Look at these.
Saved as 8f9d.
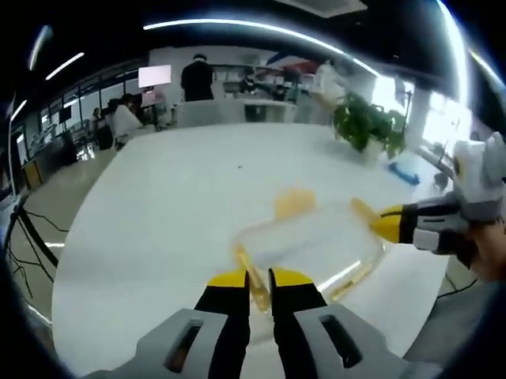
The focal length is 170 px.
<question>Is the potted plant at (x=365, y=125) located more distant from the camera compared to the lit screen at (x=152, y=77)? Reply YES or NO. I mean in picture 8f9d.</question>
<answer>NO.</answer>
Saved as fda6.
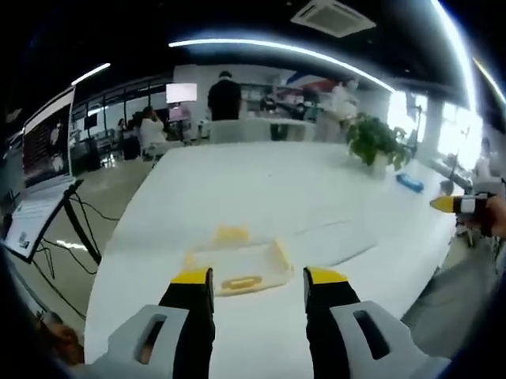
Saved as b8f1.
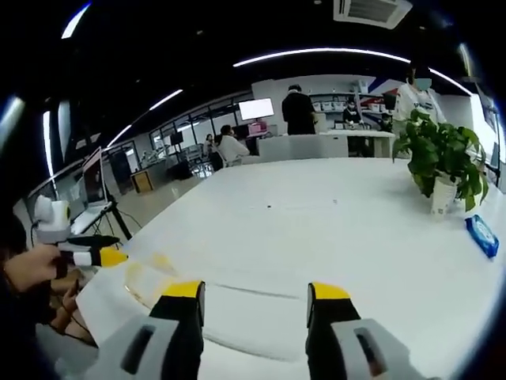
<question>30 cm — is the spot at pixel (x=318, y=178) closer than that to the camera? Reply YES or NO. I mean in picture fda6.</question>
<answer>NO.</answer>
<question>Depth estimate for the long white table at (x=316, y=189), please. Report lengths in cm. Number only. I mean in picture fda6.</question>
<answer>55.8</answer>
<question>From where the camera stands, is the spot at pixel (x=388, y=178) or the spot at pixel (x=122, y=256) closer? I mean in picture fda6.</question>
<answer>spot at pixel (x=122, y=256)</answer>
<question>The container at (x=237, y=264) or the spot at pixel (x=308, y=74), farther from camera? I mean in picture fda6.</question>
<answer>spot at pixel (x=308, y=74)</answer>
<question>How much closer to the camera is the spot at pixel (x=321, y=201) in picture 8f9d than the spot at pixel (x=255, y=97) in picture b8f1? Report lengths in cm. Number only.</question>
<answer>381.3</answer>
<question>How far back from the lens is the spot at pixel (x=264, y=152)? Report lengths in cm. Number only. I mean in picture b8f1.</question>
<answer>109.7</answer>
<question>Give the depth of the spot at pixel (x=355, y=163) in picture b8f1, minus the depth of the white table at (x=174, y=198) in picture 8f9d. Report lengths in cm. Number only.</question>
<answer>35.4</answer>
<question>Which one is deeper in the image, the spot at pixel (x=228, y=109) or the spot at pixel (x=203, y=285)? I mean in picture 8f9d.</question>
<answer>spot at pixel (x=228, y=109)</answer>
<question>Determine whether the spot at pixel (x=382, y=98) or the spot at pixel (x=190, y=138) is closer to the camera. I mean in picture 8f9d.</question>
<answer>spot at pixel (x=190, y=138)</answer>
